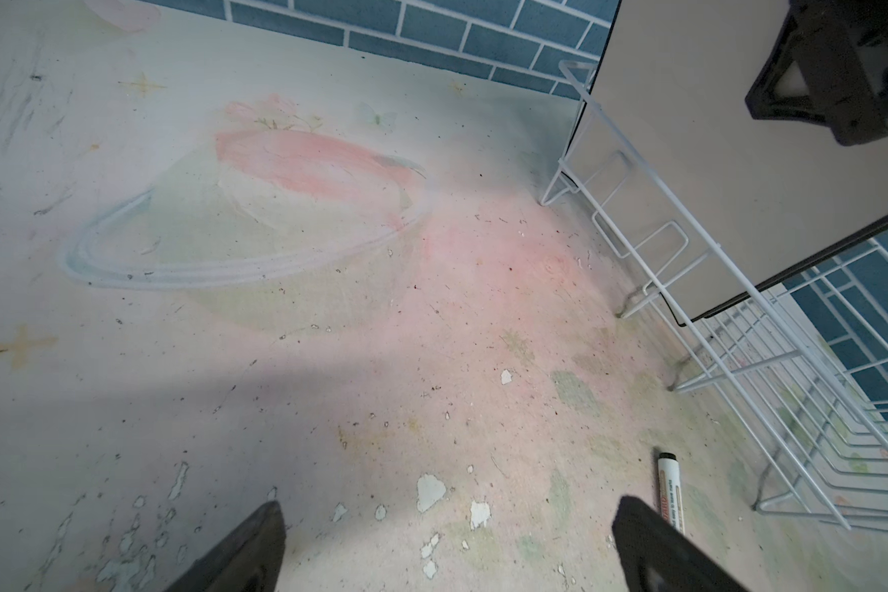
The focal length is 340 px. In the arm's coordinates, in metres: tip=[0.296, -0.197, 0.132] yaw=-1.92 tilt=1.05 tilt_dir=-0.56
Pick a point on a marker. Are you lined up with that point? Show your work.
Marker: at (671, 502)
Where the gripper would land if it went straight down: (367, 529)
Gap right in the image ≈ 0.228 m
Gap up in the image ≈ 0.016 m
Image right, in the arm's axes = (cos(yaw), sin(yaw)) = (cos(-1.92), sin(-1.92)) = (-0.342, -0.940)
Image up, in the arm's axes = (-sin(yaw), cos(yaw)) = (0.940, -0.342)
Move = gap right * image right + gap up * image up = 0.228 * (-0.342, -0.940) + 0.016 * (0.940, -0.342) = (-0.063, -0.220) m
New position = tip + move = (0.296, -0.197) + (-0.063, -0.220) = (0.233, -0.417) m
Length of the move = sqrt((-0.063)^2 + (-0.220)^2) = 0.229 m
Lined up (within 0.02 m)? 0.229 >= 0.02, so no
